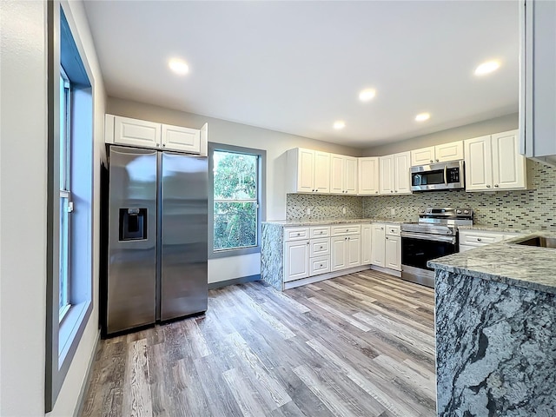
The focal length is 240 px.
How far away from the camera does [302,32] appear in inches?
70.4

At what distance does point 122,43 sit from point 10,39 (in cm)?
158

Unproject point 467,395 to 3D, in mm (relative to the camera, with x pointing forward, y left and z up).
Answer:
(1023, -804, -793)

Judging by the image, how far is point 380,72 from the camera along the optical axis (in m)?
2.31

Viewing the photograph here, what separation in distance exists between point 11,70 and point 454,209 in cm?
476

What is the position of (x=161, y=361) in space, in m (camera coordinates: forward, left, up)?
(1.87, 0.91, -1.19)

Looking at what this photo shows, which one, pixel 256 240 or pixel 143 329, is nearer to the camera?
pixel 143 329

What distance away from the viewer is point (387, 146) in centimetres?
486

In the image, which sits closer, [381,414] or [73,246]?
[381,414]

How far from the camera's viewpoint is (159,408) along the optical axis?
144 centimetres

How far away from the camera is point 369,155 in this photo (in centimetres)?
522

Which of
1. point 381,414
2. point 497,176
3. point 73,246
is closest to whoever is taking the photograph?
point 381,414

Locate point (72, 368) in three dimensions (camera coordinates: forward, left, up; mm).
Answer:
(1299, 1105, -862)

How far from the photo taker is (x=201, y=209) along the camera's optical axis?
2.67 meters

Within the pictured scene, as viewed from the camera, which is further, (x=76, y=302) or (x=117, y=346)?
(x=117, y=346)

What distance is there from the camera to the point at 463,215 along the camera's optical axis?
3.72 meters

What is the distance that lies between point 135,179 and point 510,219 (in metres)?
4.70

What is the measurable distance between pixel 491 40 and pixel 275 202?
3.06m

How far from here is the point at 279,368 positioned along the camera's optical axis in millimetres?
1794

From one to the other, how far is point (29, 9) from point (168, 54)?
141 centimetres

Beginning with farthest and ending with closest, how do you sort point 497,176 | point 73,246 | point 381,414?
1. point 497,176
2. point 73,246
3. point 381,414

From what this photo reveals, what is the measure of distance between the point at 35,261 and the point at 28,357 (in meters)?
0.30

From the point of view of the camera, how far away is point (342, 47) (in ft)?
6.39
